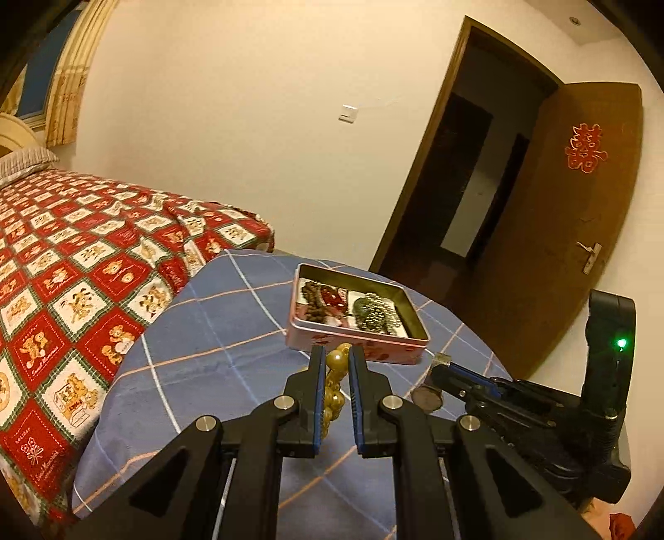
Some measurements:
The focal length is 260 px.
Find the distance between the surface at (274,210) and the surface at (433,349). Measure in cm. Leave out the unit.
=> 136
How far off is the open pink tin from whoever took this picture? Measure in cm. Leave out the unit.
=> 34
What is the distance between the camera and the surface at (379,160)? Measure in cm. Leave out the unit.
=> 131
